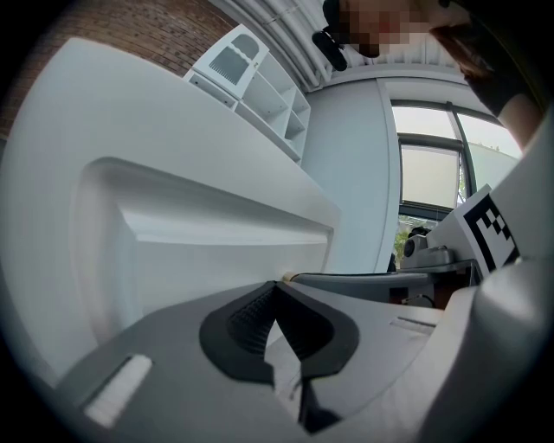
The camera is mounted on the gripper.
The camera is separated from the surface at (241, 224) by 4.3 inches.
The camera is separated from the surface at (365, 212) by 40.2 inches.
The camera is separated from the surface at (231, 221) by 4.1 inches.
The camera is separated from the surface at (344, 231) by 43.2 inches.
The camera is separated from the surface at (351, 138) by 45.2 inches.
The camera is separated from the surface at (304, 108) by 44.3 inches.
From where the picture was taken, the surface at (386, 258) is about 34.4 inches away.
